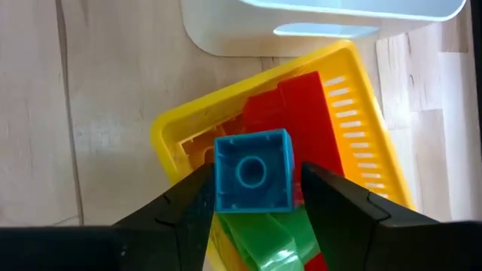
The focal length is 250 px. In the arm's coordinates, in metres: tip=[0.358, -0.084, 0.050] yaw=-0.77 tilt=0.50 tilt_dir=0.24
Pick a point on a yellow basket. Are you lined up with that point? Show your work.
Yellow basket: at (205, 120)
Spot straight below the gripper: (263, 176)
Gap right in the picture ≈ -0.024 m
Gap up in the picture ≈ 0.026 m
Picture right, in the arm's axes = (cos(yaw), sin(yaw)) = (cos(-0.77), sin(-0.77)) = (0.718, -0.696)
Picture up, in the arm's axes = (-sin(yaw), cos(yaw)) = (0.696, 0.718)
Move = gap right · picture right + gap up · picture up = -0.024 · (0.718, -0.696) + 0.026 · (0.696, 0.718) = (0.001, 0.035) m
Goal = tip + move = (0.358, -0.084) + (0.001, 0.035) = (0.359, -0.049) m
Distance to move = √(0.001² + 0.035²) = 0.035 m
Lined up (within 0.02 m)? 0.035 ≥ 0.02, so no
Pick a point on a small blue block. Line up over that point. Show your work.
Small blue block: at (253, 155)
Spot straight below the gripper: (263, 176)
Gap right in the picture ≈ -0.006 m
Gap up in the picture ≈ 0.009 m
Picture right, in the arm's axes = (cos(yaw), sin(yaw)) = (cos(-0.77), sin(-0.77)) = (0.718, -0.696)
Picture up, in the arm's axes = (-sin(yaw), cos(yaw)) = (0.696, 0.718)
Move = gap right · picture right + gap up · picture up = -0.006 · (0.718, -0.696) + 0.009 · (0.696, 0.718) = (0.002, 0.011) m
Goal = tip + move = (0.358, -0.084) + (0.002, 0.011) = (0.360, -0.073) m
Distance to move = √(0.002² + 0.011²) = 0.011 m
Lined up to begin with (within 0.02 m)? 0.011 < 0.02, so yes
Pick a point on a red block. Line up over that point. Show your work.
Red block: at (290, 108)
Spot straight below the gripper: (263, 176)
Gap right in the picture ≈ 0.012 m
Gap up in the picture ≈ 0.030 m
Picture right, in the arm's axes = (cos(yaw), sin(yaw)) = (cos(-0.77), sin(-0.77)) = (0.718, -0.696)
Picture up, in the arm's axes = (-sin(yaw), cos(yaw)) = (0.696, 0.718)
Move = gap right · picture right + gap up · picture up = 0.012 · (0.718, -0.696) + 0.030 · (0.696, 0.718) = (0.029, 0.013) m
Goal = tip + move = (0.358, -0.084) + (0.029, 0.013) = (0.387, -0.071) m
Distance to move = √(0.029² + 0.013²) = 0.032 m
Lined up to begin with (within 0.02 m)? 0.032 ≥ 0.02, so no
